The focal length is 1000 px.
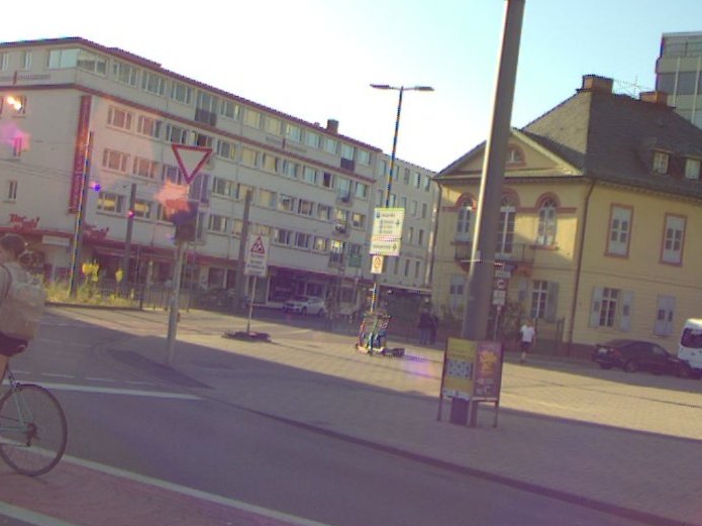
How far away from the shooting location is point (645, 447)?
598 inches

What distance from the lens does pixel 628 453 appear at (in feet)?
46.4

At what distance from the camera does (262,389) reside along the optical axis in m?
17.3

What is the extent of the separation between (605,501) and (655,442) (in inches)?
245

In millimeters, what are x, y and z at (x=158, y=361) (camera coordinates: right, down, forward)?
(-4058, 1986, 20523)

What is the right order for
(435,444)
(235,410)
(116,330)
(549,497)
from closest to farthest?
1. (549,497)
2. (435,444)
3. (235,410)
4. (116,330)

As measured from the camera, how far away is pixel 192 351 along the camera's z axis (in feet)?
78.4

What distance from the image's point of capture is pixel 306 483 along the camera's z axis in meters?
8.98

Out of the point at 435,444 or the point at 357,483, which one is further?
the point at 435,444

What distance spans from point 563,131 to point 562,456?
45962mm

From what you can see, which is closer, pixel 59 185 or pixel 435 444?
pixel 435 444

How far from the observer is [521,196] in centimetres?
5460

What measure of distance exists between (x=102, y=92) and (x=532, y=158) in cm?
2940

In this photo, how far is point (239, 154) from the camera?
261 feet

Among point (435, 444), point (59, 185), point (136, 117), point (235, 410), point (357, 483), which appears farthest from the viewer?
point (136, 117)

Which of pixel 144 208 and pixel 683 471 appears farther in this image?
pixel 144 208

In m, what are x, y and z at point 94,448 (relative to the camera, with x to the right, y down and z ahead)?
(-2.39, 1.66, 9.03)

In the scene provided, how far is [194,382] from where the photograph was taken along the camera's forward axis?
55.4 ft

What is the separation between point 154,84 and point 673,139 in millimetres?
34830

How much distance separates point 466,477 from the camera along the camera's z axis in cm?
1094

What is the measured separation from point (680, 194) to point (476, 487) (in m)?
46.8

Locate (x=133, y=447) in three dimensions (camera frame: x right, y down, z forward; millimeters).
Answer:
(-2111, 1724, 9430)

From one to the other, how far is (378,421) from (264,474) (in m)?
5.40
